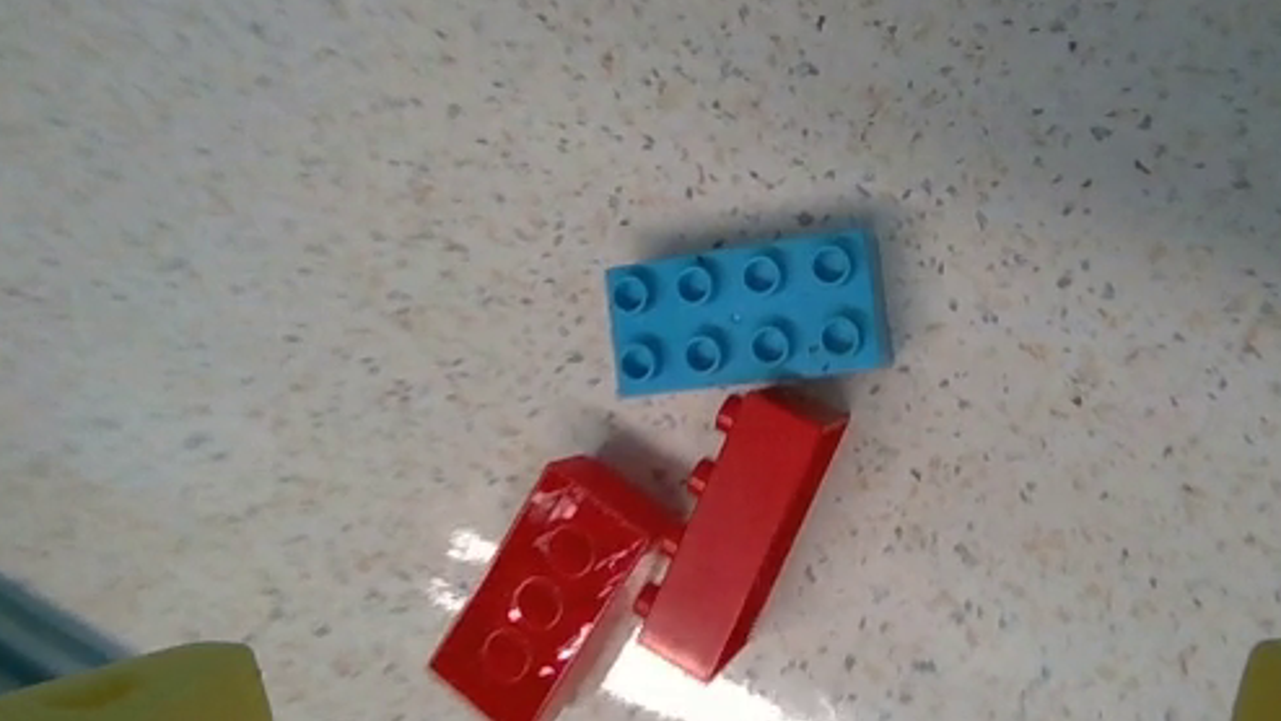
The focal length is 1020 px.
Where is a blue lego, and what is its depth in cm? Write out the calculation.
Location: (766, 312)
Edges: (613, 335), (882, 296)
Apparent size = √((882 − 613)² + (335 − 296)²) = 272 px
Physical size ≈ 6.4 cm
Distance from the camera = focal length × physical size / apparent size = 1020 × 6.4 / 272 = 24.0 cm
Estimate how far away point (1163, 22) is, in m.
0.23
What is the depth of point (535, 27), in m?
0.27
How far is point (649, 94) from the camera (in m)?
0.26
